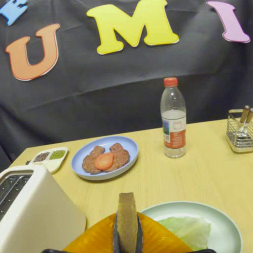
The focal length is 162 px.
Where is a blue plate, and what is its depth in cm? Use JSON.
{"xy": [129, 146], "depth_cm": 51.7}
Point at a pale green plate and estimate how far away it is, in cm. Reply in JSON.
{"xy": [227, 233], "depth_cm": 18.8}
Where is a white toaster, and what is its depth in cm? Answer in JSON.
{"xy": [21, 220], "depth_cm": 12.5}
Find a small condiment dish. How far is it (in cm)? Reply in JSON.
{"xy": [49, 157], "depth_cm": 54.4}
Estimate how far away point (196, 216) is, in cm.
24.6
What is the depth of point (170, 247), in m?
0.08
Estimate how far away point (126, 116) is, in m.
0.73
